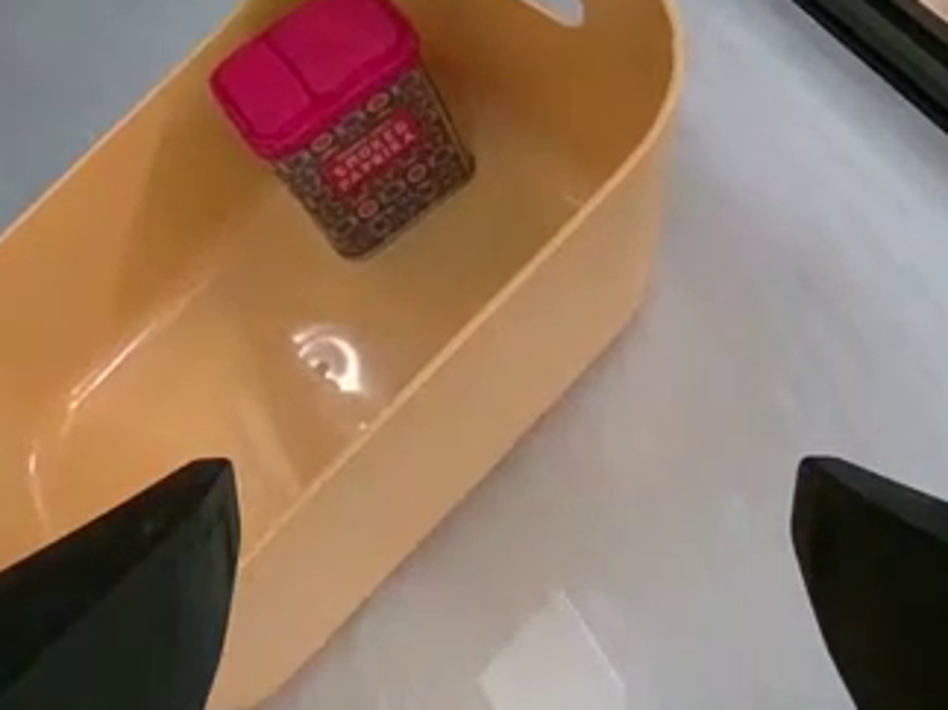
| the red boxy tin actual length | 8.8 cm |
| width of the red boxy tin | 6.0 cm |
| Euclidean distance the red boxy tin located at (324, 92) to the yellow plastic bin located at (162, 332) | 13.7 cm |
| the yellow plastic bin/the red boxy tin farther from lens | The yellow plastic bin |
